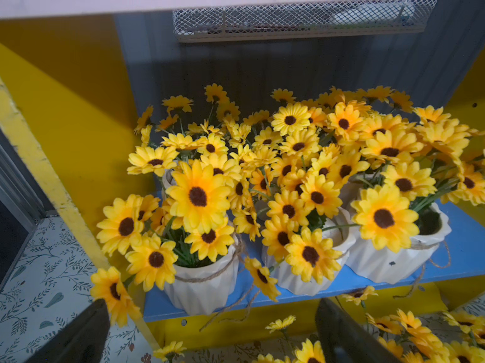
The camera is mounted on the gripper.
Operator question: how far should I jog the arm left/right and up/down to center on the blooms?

Left: 0.3 inches, up: 1.2 inches.

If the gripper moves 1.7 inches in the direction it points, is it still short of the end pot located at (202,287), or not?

Yes.

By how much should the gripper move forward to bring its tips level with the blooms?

Approximately 1.6 inches.

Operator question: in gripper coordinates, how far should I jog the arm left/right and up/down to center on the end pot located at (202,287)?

Left: 0.3 inches, down: 3.1 inches.

